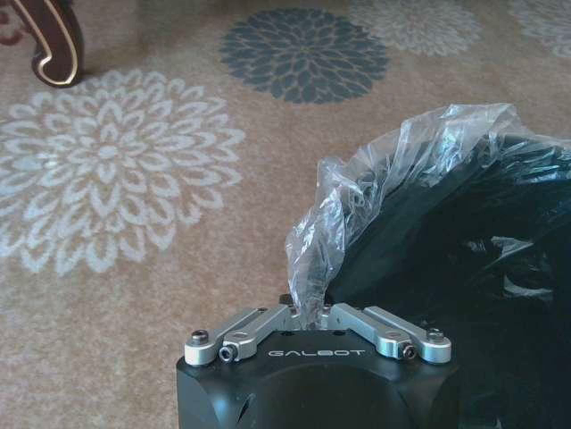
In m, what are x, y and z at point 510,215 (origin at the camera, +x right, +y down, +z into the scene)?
(0.136, -0.002, 0.212)

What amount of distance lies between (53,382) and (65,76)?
537 mm

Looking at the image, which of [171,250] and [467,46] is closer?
[171,250]

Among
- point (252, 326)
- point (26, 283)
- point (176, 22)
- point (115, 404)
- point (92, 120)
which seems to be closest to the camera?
point (252, 326)

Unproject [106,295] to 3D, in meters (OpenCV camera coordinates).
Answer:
(-0.230, 0.097, 0.446)

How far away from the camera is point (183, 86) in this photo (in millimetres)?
685

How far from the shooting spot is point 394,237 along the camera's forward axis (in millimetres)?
200

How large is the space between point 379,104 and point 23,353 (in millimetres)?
685

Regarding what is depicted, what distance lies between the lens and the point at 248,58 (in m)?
0.748

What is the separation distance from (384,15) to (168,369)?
36.57 inches

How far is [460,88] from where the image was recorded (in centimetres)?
74.0

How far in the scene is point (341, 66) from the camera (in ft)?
2.482

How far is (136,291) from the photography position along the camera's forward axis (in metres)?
0.452

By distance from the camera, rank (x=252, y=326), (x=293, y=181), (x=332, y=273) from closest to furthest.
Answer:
(x=252, y=326)
(x=332, y=273)
(x=293, y=181)

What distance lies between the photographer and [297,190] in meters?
0.562

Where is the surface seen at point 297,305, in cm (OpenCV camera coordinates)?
(0.5, 4.1, 16.9)

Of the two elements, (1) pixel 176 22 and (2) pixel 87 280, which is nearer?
(2) pixel 87 280

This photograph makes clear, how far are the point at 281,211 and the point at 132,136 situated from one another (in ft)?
0.969

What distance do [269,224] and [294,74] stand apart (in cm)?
37.4

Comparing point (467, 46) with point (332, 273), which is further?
point (467, 46)

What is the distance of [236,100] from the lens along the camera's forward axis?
2.201 feet

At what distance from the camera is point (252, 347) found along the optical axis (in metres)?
0.126

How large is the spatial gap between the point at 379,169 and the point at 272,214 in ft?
1.173
